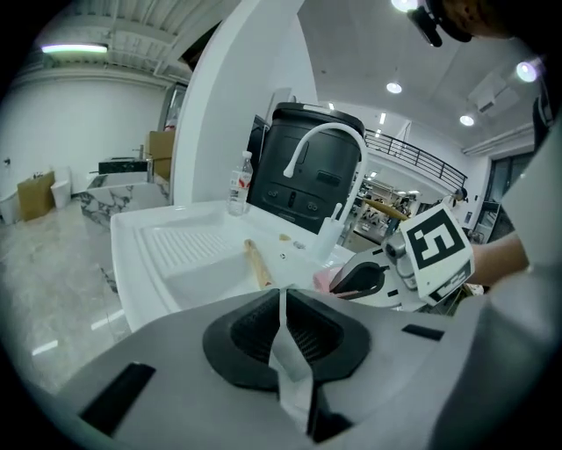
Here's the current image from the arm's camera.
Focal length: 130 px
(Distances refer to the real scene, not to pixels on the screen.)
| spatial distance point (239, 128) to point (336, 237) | 57.0 cm |
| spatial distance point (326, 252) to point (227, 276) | 28.5 cm |
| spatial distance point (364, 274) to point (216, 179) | 58.0 cm |
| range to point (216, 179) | 50.3 cm |
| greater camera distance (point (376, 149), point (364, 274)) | point (376, 149) |
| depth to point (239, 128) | 47.6 cm |
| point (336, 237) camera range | 35.1 cm |
